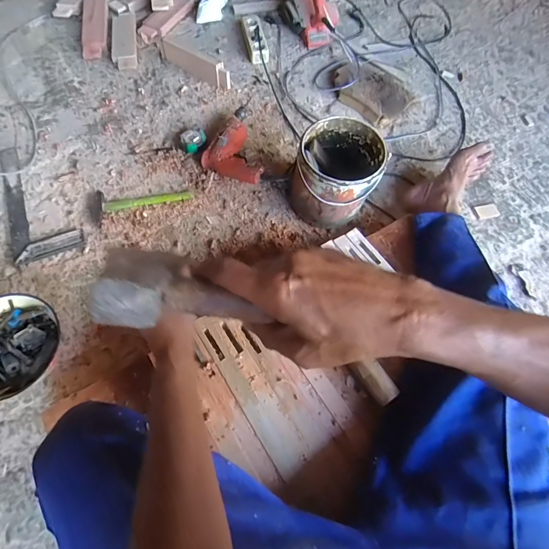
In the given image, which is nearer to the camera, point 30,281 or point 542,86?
point 30,281

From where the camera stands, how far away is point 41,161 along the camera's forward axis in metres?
0.833

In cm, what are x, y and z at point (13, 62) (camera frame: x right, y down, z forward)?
(-81.9, -66.7, 97.4)

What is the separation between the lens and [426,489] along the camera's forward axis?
46.2cm

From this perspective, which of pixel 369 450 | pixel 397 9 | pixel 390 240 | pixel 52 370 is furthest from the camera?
pixel 397 9

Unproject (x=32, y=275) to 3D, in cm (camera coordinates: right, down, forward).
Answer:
(-53.3, 0.0, 72.7)

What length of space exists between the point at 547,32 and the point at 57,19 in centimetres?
167.5

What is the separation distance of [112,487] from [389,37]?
1.392 meters

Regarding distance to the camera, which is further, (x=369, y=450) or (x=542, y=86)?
(x=542, y=86)

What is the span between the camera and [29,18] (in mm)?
1065

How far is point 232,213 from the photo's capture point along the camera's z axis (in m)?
0.840

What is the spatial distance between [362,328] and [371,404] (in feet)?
1.247

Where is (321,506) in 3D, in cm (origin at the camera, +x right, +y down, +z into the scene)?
(6.0, 31.6, 51.9)

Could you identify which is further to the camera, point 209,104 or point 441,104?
point 441,104

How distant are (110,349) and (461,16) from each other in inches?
60.84

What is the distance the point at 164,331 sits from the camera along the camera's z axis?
0.368 metres

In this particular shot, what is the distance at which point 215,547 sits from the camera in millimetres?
309

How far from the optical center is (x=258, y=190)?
86.8cm

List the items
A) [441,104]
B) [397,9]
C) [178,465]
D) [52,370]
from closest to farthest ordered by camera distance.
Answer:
[178,465] → [52,370] → [441,104] → [397,9]

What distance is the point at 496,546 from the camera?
0.421 m

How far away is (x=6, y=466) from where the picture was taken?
1.978ft

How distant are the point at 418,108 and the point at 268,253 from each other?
660mm

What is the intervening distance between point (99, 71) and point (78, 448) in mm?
1076
